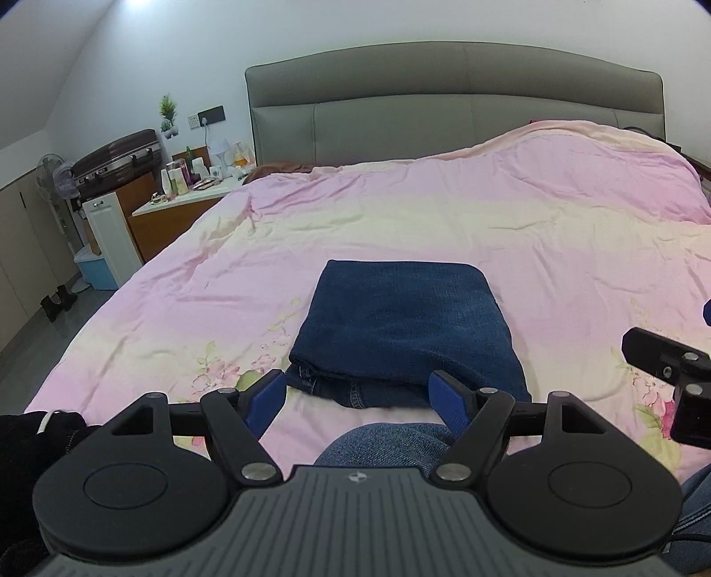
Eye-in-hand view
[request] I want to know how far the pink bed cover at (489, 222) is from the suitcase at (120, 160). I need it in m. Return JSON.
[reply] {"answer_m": 1.854}
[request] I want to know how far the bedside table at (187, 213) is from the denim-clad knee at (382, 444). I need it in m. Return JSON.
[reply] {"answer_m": 1.545}
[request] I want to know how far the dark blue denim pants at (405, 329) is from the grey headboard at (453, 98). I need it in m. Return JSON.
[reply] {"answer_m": 1.122}
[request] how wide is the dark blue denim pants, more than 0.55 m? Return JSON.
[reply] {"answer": false}
